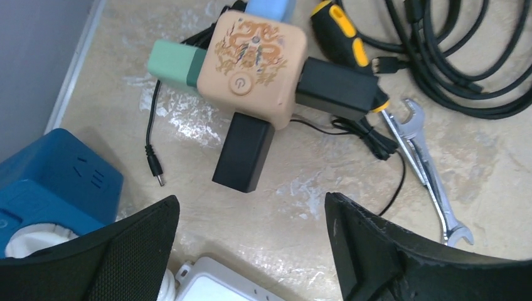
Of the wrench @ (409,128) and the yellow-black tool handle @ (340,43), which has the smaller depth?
the yellow-black tool handle

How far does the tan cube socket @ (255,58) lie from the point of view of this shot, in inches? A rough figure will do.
6 in

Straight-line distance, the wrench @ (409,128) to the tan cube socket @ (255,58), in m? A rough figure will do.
0.17 m

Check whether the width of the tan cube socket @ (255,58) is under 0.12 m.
yes

